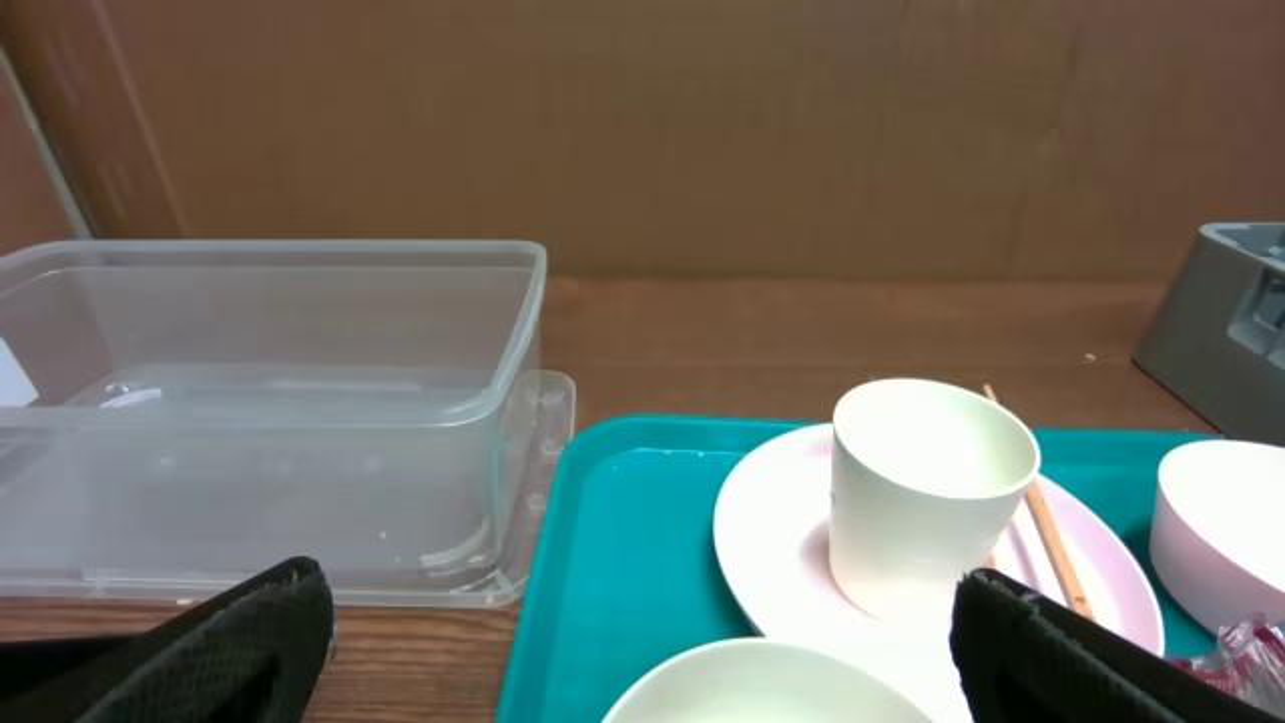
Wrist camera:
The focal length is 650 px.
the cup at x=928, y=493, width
Approximately 6.6 centimetres.

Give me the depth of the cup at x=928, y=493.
I'd say 22.6 centimetres.

